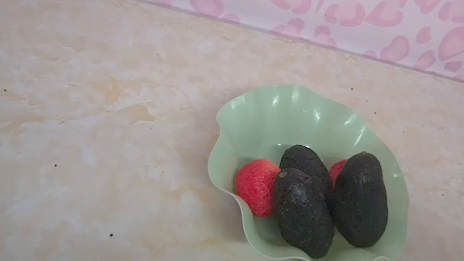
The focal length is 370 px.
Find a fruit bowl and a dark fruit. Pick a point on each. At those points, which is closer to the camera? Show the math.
Fruit bowl: at (277, 118), depth ≈ 45.5 cm
Dark fruit: at (302, 212), depth ≈ 33.6 cm
Comparison: 33.6 < 45.5
Answer: dark fruit
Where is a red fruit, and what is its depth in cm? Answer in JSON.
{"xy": [255, 179], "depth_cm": 36.5}
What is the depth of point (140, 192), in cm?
37.5
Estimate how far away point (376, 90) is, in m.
0.64
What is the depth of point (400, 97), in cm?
65.2
